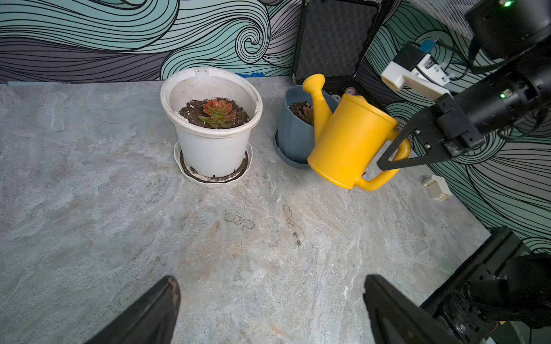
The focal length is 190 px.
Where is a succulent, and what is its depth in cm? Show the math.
Location: (217, 108)
Edges: (202, 107), (231, 120)
Apparent size = sqrt((231 - 202)^2 + (120 - 107)^2) = 32 px
True size: about 5.7 cm
Depth = focal length * true size / apparent size = 190 * 5.7 / 32 = 33.8 cm
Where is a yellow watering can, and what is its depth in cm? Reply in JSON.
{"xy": [353, 132], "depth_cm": 28.9}
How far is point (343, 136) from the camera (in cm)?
29.7
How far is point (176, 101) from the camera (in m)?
0.348
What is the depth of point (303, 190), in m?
0.453
